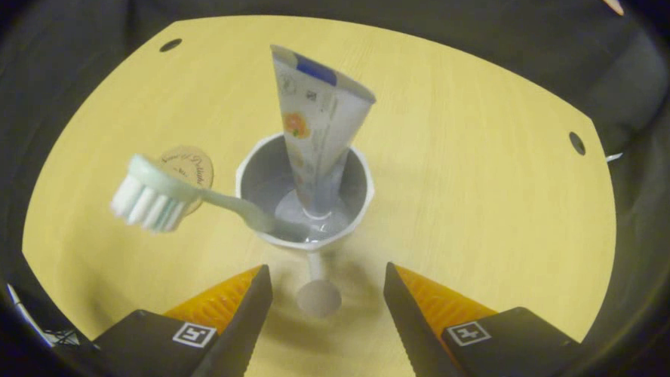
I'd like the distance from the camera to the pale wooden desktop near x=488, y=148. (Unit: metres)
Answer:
Estimated at 0.247 m.
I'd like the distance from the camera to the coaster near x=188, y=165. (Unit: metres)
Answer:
Estimated at 0.236 m.
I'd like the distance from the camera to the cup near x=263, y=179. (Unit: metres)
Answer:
Estimated at 0.165 m.
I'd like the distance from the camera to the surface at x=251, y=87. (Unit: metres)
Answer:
Estimated at 0.280 m.
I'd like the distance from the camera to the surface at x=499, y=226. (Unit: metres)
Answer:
Estimated at 0.212 m.
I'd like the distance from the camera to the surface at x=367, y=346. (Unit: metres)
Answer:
Estimated at 0.172 m.
